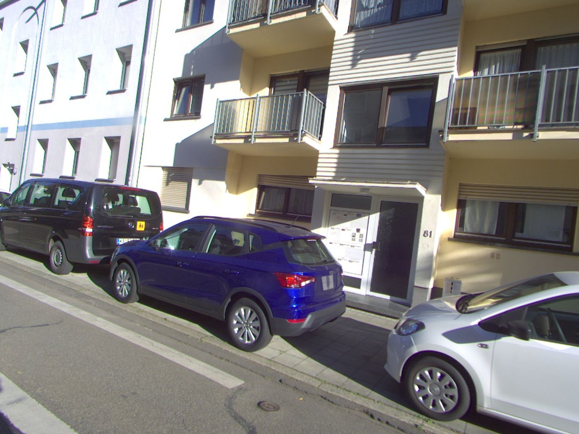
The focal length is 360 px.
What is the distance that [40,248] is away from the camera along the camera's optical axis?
767 centimetres

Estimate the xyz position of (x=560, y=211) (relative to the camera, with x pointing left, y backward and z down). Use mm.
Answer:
(-4991, -6653, -89)

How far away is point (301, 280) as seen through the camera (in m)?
4.18

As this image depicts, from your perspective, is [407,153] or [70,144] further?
[70,144]

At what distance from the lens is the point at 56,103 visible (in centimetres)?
1479

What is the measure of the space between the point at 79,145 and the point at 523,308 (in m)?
15.8

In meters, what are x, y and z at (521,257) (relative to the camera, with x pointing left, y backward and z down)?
(-4.34, -6.74, 0.73)

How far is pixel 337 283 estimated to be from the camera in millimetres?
4795

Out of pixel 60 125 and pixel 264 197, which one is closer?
pixel 264 197

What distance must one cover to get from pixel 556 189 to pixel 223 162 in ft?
25.0

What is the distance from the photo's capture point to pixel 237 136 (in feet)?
29.0

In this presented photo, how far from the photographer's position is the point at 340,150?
8.19 meters

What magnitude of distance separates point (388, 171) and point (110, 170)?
33.6 feet

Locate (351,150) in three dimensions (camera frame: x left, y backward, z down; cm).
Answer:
(-139, -806, -144)

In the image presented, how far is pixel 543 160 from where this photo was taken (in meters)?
6.72

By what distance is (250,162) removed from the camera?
10266 mm

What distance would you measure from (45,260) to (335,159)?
715 cm

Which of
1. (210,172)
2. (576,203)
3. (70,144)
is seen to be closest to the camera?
(576,203)

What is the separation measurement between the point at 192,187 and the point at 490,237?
25.5 feet

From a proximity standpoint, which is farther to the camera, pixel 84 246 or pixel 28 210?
pixel 28 210

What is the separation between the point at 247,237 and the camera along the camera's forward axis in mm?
4701

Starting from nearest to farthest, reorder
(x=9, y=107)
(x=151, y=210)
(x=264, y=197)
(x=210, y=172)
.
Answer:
(x=151, y=210) → (x=210, y=172) → (x=264, y=197) → (x=9, y=107)

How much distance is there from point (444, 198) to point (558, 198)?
75.2 inches
